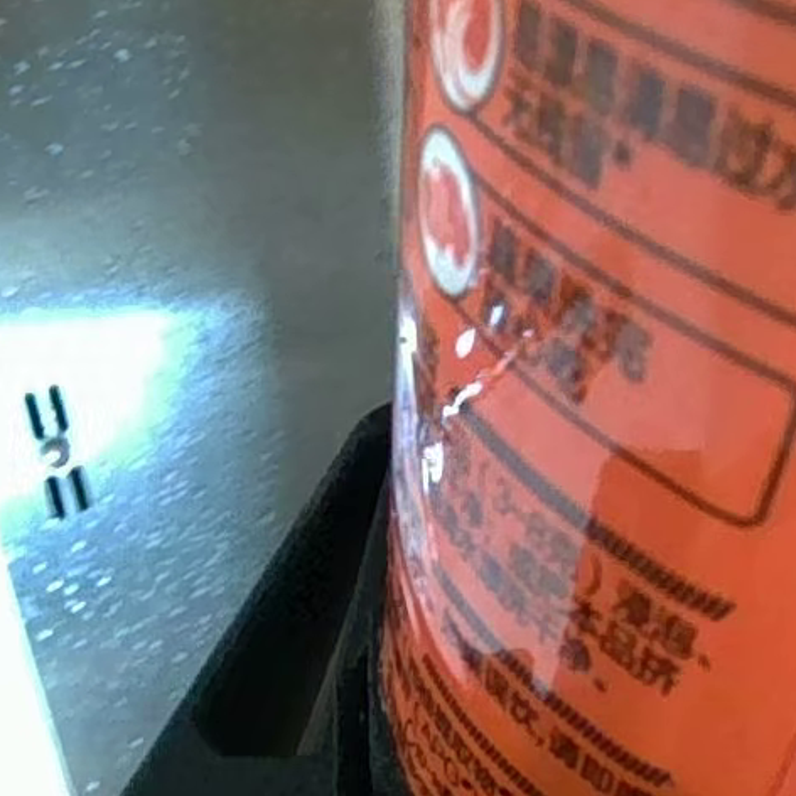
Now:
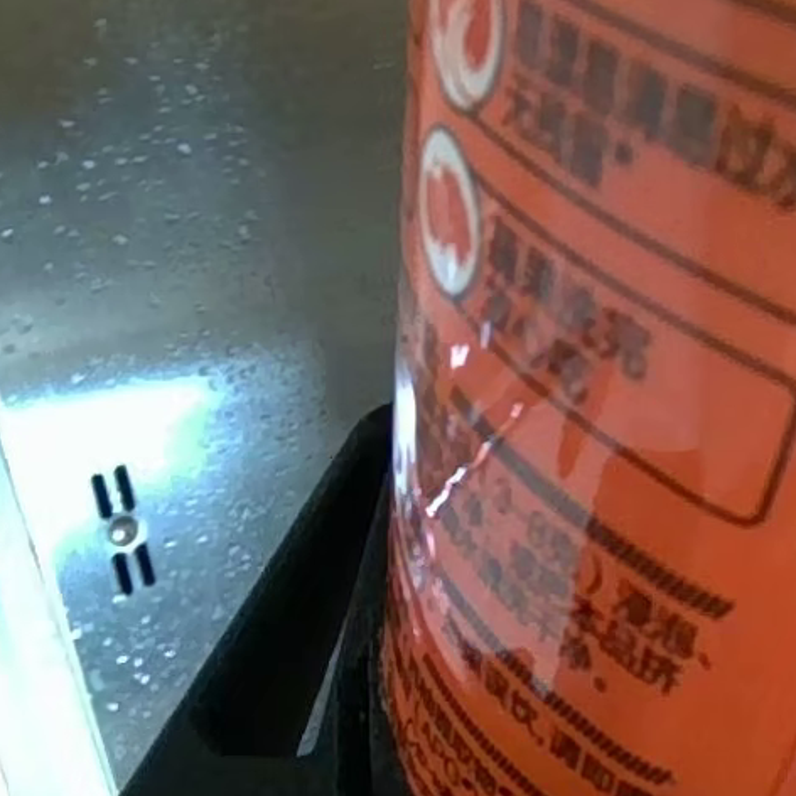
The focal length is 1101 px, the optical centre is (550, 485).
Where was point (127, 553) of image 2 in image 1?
[60, 477]
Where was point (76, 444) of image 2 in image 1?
[7, 361]
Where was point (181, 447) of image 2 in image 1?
[117, 368]
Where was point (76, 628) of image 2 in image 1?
[8, 552]
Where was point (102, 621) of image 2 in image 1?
[34, 546]
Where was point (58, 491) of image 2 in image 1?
out of view
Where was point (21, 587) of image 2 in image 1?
out of view
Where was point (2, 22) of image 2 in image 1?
out of view
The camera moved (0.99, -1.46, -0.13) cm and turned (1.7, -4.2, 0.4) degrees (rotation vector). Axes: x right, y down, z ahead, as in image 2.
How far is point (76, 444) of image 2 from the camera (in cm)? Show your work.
In image 1: (7, 361)
Lens distortion: small
Without the rotation = (7, 361) rotated by (-1.7, 4.2, -0.4) degrees = (105, 401)
Parallax in y = 401 - 444 = -43 px
Pixels from centre = 401 - 485 = -84 px
Depth = (focal length * move down - pixels from centre * move ahead) / parallax = (1101 * (-1.46) - (-84) * (-0.13)) / (-43) = (-1607.46 - 10.92) / (-43) = -1618.38 / (-43) = 37.6 cm
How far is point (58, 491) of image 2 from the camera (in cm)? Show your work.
In image 1: out of view, so can't triangulate
Estimated depth ~ 38.3 cm
